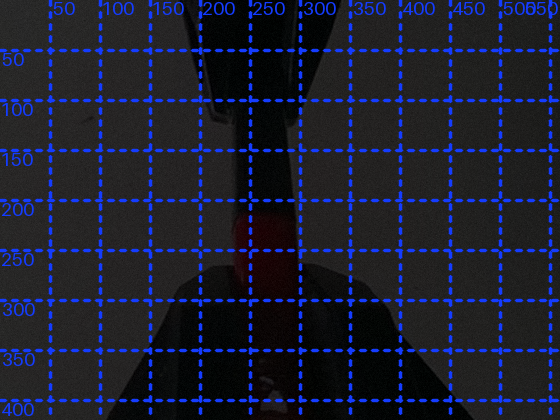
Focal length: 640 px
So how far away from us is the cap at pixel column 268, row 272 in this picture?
9.6 cm
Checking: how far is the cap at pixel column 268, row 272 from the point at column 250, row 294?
0.5 cm
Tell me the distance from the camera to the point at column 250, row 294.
9.3 cm
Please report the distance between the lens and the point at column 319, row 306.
8.3 cm
